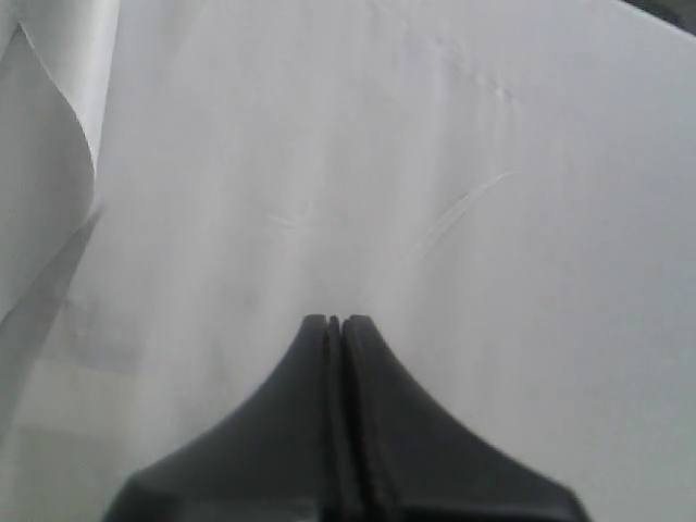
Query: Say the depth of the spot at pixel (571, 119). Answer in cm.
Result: ~77.7 cm
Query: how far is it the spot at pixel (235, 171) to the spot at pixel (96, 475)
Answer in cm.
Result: ~37.0 cm
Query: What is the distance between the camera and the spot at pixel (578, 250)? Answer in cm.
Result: ~77.0 cm
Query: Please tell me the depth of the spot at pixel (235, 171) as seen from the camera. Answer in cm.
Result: ~63.1 cm
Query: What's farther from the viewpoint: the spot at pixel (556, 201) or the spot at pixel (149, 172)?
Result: the spot at pixel (556, 201)
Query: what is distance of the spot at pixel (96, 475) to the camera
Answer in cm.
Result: ~59.2 cm
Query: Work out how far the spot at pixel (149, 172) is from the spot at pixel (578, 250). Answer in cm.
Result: ~58.4 cm
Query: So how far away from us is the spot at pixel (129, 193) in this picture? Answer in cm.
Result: ~59.9 cm
